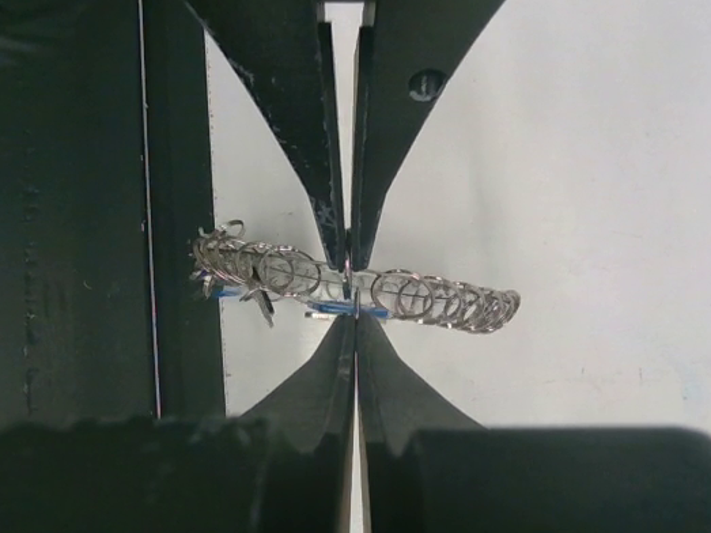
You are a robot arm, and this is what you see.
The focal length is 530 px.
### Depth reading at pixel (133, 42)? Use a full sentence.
The distance between the camera and pixel (133, 42) comes out to 30.8cm.

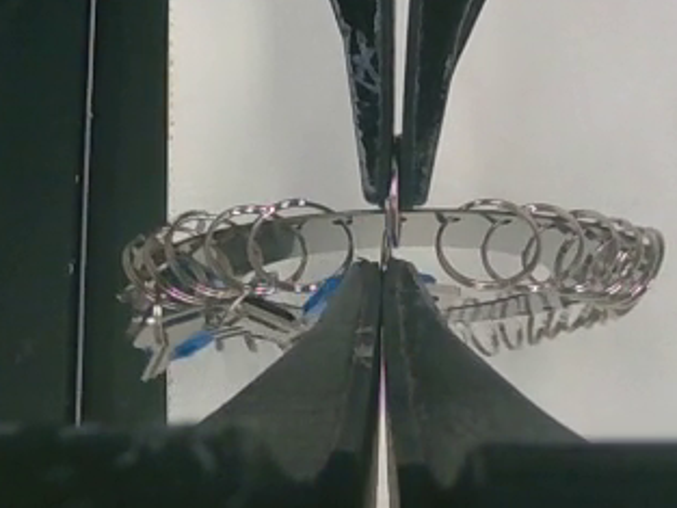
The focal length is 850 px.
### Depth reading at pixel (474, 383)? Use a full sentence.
The distance between the camera and pixel (474, 383) comes out to 9.4cm.

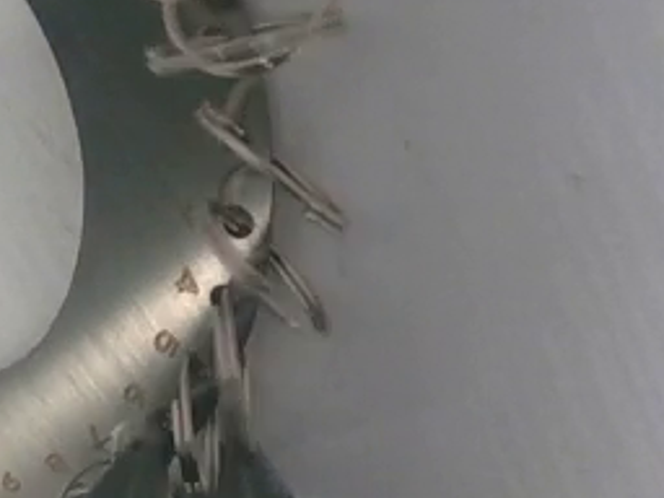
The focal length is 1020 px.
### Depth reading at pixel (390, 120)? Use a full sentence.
The distance between the camera and pixel (390, 120) comes out to 12.9cm.

